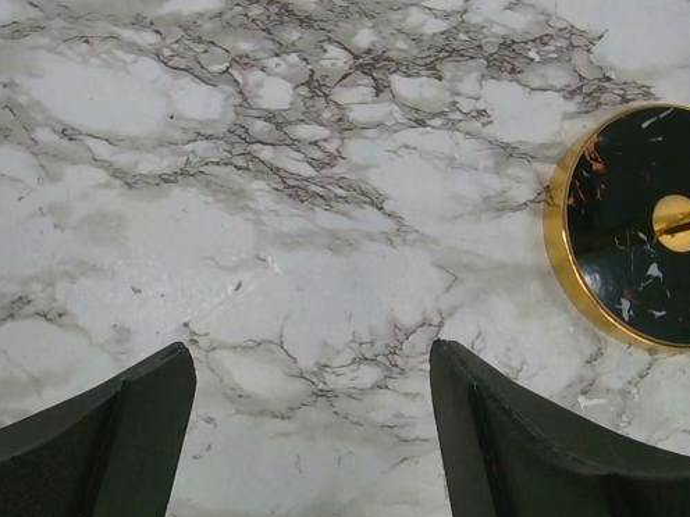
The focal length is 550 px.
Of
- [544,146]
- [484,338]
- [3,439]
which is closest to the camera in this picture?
[3,439]

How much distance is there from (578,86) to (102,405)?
35.9cm

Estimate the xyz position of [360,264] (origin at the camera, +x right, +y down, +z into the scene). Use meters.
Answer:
(0.009, 0.004, 0.317)

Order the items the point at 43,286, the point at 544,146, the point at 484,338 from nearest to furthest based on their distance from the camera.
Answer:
the point at 43,286 < the point at 484,338 < the point at 544,146

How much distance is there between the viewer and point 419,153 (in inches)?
13.21

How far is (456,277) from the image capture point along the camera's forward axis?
0.33m

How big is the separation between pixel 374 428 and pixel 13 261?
216mm

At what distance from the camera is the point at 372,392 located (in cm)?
30.6

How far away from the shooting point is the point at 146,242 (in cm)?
30.0

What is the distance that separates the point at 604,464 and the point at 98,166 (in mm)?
302

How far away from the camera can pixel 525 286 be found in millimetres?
331

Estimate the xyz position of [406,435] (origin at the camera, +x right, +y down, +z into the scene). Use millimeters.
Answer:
(35, 100, 304)

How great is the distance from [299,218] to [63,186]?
5.17 inches

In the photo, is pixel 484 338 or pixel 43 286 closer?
pixel 43 286

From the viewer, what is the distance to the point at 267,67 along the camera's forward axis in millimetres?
330

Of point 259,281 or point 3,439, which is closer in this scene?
point 3,439

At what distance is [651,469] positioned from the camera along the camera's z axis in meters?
0.06

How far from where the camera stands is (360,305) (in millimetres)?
313

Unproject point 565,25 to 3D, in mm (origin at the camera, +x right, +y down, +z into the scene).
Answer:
(146, -154, 368)

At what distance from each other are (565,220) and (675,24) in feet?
0.59

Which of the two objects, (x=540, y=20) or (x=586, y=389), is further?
(x=540, y=20)

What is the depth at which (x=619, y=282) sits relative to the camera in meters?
0.32

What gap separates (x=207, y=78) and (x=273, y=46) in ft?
0.14
